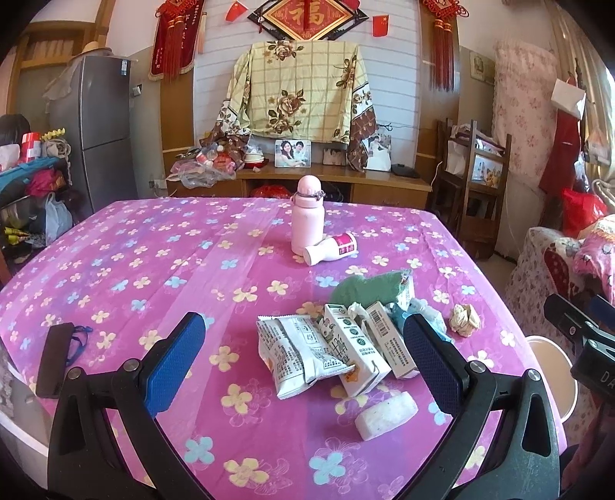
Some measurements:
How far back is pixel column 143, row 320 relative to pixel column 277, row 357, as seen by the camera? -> 78mm more distance.
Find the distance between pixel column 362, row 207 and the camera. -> Roughly 798mm.
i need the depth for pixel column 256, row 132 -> Looks like 1500mm.
